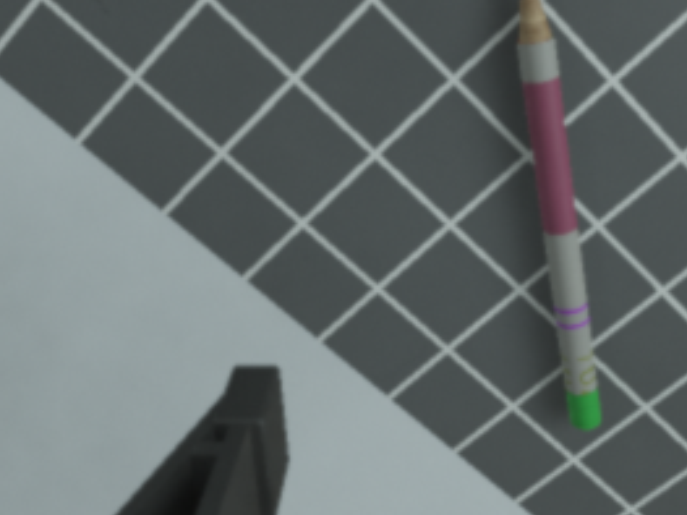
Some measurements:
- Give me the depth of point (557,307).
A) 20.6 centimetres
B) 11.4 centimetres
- A
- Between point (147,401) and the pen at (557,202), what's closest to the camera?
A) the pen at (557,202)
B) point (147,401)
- A
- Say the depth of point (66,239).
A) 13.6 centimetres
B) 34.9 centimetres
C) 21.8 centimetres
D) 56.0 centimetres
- C
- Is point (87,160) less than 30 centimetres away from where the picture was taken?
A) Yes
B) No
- A
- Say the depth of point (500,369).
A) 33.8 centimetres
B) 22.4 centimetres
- B
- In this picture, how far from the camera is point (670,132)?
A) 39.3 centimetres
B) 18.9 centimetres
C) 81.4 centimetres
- B
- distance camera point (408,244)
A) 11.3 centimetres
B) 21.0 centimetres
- B
